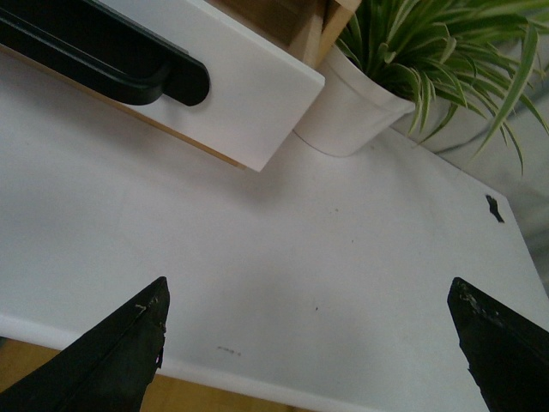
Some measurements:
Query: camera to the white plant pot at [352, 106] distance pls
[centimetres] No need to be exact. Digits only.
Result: 41
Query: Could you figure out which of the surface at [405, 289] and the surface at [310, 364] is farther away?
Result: surface at [405, 289]
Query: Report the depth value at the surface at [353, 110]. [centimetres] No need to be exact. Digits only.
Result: 41
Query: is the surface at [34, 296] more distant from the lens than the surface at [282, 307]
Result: no
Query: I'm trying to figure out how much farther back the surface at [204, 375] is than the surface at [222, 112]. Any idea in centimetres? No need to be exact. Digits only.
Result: 6
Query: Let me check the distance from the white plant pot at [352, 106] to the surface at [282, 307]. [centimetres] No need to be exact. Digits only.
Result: 25
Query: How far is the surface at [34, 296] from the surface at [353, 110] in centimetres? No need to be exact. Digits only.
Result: 36
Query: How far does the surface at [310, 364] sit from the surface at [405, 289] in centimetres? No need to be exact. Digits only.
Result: 18
